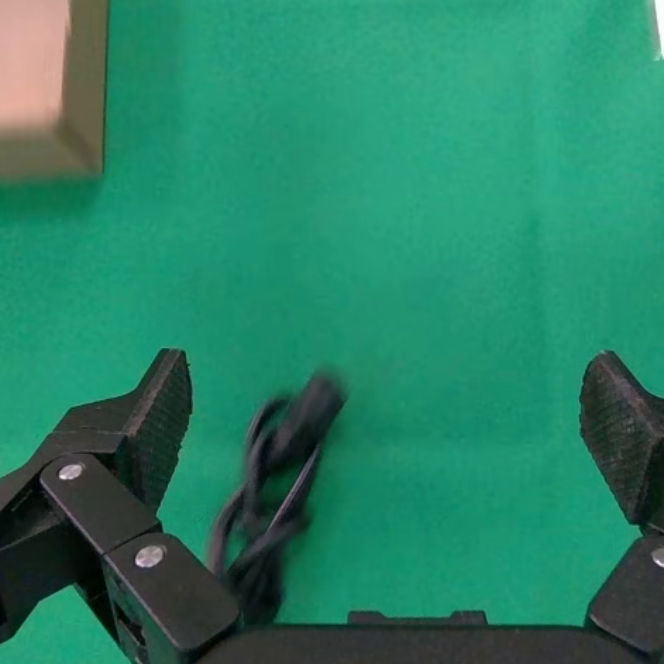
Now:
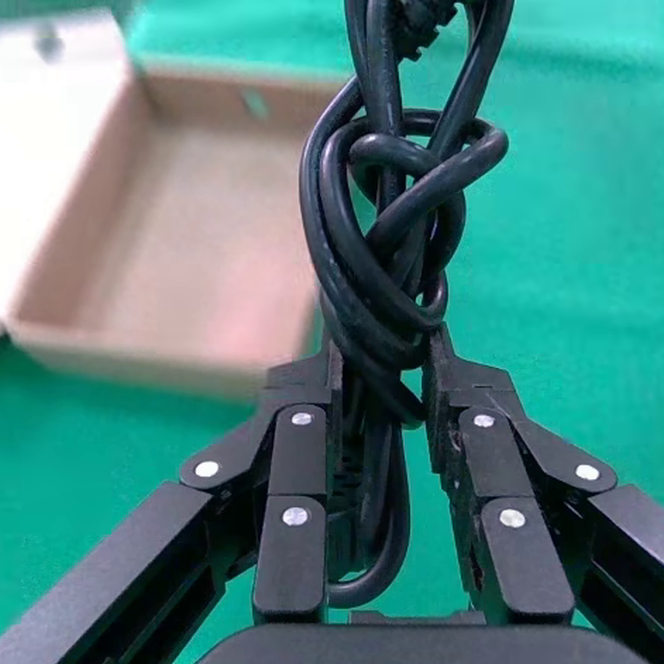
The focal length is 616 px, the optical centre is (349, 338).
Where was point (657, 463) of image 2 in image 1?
[498, 151]
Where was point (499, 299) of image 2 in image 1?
[309, 3]
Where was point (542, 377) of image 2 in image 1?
[367, 84]
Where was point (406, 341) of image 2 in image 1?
moved
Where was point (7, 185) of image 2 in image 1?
out of view
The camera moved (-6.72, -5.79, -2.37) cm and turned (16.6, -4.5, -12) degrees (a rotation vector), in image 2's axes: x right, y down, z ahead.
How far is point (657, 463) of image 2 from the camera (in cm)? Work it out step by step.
In image 1: (498, 151)
Lens distortion: small
Without the rotation = (498, 151) rotated by (-16.6, 4.5, 12) degrees = (561, 371)
Parallax in x = 561 - 657 = -96 px
Pixels from centre = 561 - 349 = 212 px
Depth = (focal length · move right - pixels from centre · move ahead) / parallax = (616 · (-6.72) - 212 · (-2.37)) / (-96) = (-4139.52 - (-502.44)) / (-96) = -3637.08 / (-96) = 37.9 cm
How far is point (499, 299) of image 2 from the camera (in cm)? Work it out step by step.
In image 1: (309, 3)
Lens distortion: small
Without the rotation = (309, 3) rotated by (-16.6, 4.5, 12) degrees = (405, 210)
Parallax in x = 405 - 499 = -94 px
Pixels from centre = 405 - 349 = 56 px
Depth = (focal length · move right - pixels from centre · move ahead) / parallax = (616 · (-6.72) - 56 · (-2.37)) / (-94) = (-4139.52 - (-132.72)) / (-94) = -4006.8 / (-94) = 42.6 cm
